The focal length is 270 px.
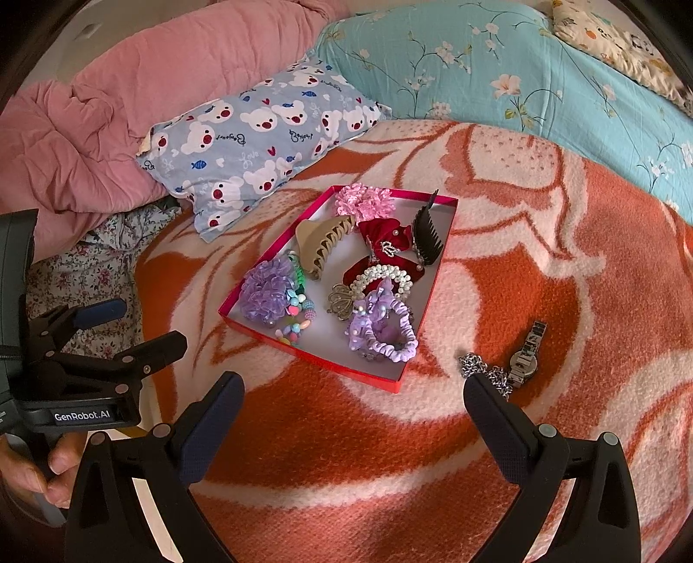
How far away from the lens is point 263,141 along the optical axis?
17.02 inches

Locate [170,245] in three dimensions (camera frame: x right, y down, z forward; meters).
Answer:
(-0.386, -0.111, 0.467)

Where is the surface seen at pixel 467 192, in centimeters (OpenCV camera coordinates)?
(19.0, -17.4, 38.9)

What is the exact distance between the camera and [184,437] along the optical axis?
0.201 ft

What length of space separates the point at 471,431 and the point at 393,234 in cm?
25.1

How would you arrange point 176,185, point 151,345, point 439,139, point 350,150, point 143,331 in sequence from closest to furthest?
point 151,345 < point 143,331 < point 176,185 < point 439,139 < point 350,150

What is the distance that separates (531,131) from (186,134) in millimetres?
692

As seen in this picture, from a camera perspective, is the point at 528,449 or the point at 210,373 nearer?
the point at 528,449

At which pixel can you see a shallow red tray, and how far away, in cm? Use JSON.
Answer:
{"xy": [396, 383], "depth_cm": 20.1}

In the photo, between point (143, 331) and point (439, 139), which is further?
point (439, 139)

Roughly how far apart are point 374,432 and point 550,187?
1.568ft

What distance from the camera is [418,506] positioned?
15.3 centimetres

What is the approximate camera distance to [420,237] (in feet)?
1.043

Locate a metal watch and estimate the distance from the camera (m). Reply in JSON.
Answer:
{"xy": [526, 357], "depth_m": 0.216}

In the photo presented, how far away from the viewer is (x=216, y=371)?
25.3cm

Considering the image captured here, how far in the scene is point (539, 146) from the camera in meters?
0.355

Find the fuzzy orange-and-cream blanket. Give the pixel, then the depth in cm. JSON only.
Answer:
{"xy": [303, 433], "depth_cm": 20.2}

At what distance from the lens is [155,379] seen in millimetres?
324

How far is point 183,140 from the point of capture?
0.373 metres

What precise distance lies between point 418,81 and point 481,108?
0.164m
